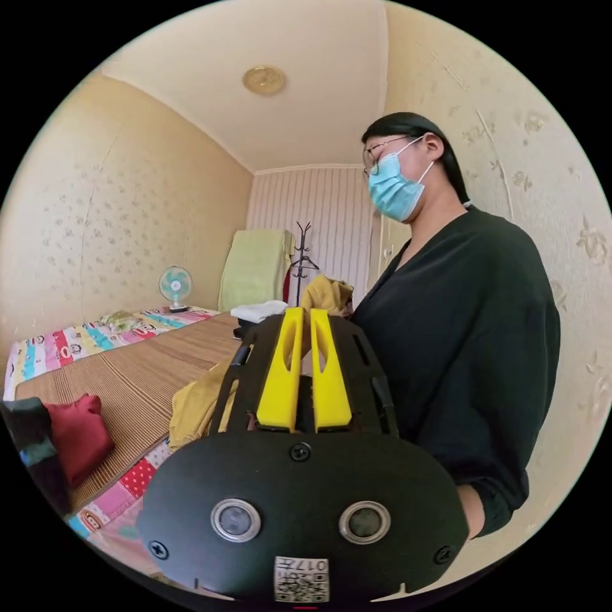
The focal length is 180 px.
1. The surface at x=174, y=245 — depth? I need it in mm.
1728 millimetres
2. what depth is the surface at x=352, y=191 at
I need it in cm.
249.6 centimetres
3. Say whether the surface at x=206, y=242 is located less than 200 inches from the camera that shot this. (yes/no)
Yes
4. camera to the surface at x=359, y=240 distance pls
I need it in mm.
2624 millimetres
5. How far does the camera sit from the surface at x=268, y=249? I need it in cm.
258.6 centimetres
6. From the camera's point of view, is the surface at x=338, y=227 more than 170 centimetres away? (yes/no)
Yes
